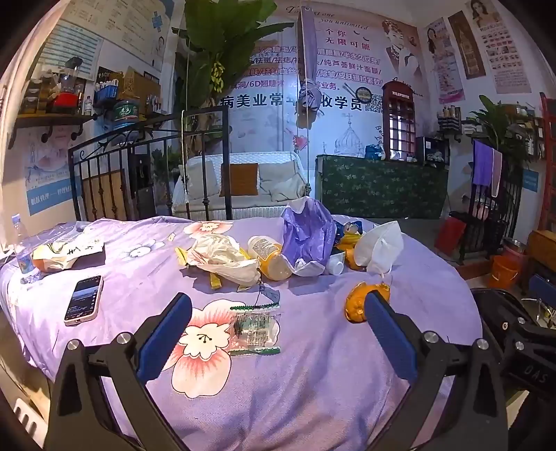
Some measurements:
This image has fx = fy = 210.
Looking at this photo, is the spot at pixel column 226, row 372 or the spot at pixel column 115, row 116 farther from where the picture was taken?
Of the two, the spot at pixel column 226, row 372 and the spot at pixel column 115, row 116, the farther is the spot at pixel column 115, row 116.
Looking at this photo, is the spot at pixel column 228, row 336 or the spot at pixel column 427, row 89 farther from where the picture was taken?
Of the two, the spot at pixel column 228, row 336 and the spot at pixel column 427, row 89, the farther is the spot at pixel column 427, row 89.
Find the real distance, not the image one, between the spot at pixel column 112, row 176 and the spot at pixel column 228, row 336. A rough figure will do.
Straight-line distance, the spot at pixel column 112, row 176 to the spot at pixel column 228, row 336: 1.38 meters.
